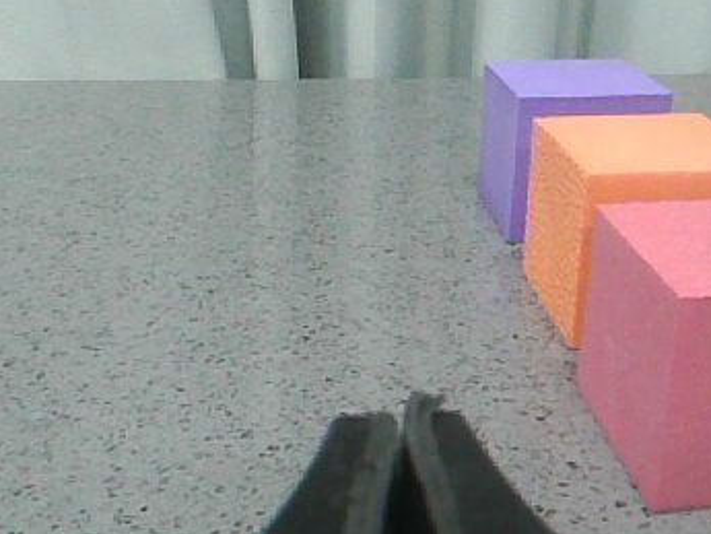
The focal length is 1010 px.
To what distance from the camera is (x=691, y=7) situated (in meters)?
0.643

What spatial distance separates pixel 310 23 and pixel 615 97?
30.4cm

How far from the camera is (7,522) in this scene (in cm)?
24.4

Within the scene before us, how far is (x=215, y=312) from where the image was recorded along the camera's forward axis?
0.343 metres

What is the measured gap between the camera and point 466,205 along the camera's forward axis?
0.434m

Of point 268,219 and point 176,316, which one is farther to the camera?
point 268,219

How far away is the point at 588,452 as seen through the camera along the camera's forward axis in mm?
268

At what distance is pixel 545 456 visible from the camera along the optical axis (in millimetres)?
266

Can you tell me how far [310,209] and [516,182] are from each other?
92mm

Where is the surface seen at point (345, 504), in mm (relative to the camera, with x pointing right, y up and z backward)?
(-1, -22, -95)

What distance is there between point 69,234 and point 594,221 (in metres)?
0.221

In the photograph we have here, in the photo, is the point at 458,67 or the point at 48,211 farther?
the point at 458,67

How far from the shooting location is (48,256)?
384 mm

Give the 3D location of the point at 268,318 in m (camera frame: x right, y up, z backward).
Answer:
(-0.029, -0.017, -0.338)

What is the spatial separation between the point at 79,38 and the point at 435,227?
0.308 m

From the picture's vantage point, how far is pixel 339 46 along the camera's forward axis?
2.116 ft

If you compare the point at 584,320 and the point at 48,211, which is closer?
the point at 584,320

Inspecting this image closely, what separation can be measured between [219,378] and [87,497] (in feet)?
0.200

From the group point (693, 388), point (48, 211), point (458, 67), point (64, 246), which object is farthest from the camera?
point (458, 67)

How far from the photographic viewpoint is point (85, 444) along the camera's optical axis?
10.73 inches

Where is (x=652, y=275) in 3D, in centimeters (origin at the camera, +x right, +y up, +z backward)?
(7.0, -0.2, -23.7)

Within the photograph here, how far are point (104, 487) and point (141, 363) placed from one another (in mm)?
61

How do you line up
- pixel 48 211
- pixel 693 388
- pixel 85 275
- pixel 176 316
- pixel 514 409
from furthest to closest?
1. pixel 48 211
2. pixel 85 275
3. pixel 176 316
4. pixel 514 409
5. pixel 693 388
